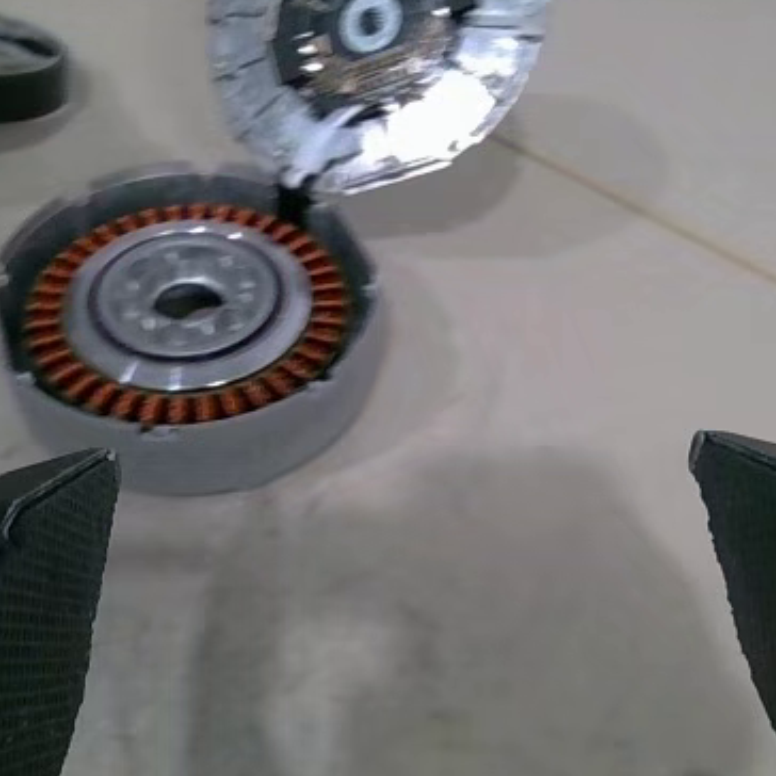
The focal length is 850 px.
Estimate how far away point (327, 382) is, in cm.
18.8
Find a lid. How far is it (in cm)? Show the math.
Location: (376, 28)
Endpoints: (212, 46), (538, 46)
Size in the image = 538 - 212 = 326 px
Actual size ≈ 8.2 cm
Distance = focal length * actual size / size in the image = 850 * 8.2 / 326 = 21.4 cm
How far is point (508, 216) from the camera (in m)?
0.25
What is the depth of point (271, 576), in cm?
17.7
